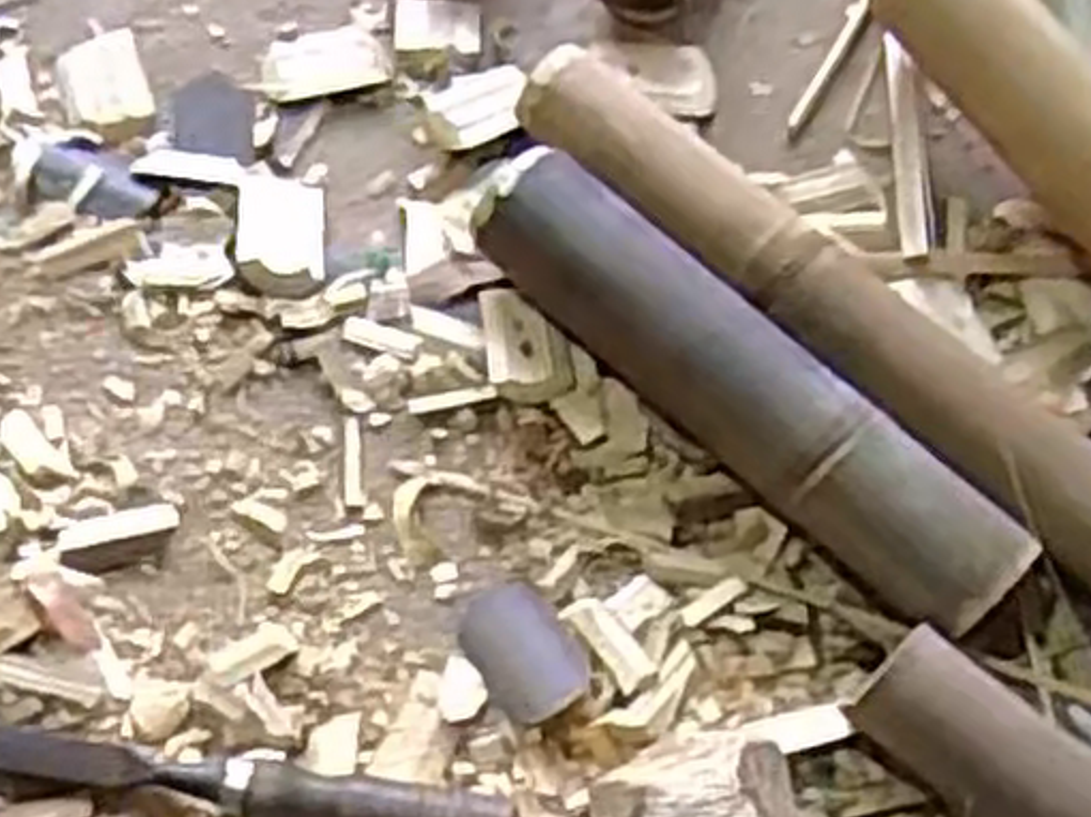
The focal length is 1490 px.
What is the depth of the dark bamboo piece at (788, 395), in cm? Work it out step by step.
Endpoints: (488, 187), (1000, 607)
Actual size ~ 28.1 cm
Size in pixels = sqrt((1000 - 488)**2 + (607 - 187)**2) = 662 px
Depth = focal length * actual size / size in pixels = 1490 * 28.1 / 662 = 63.2 cm
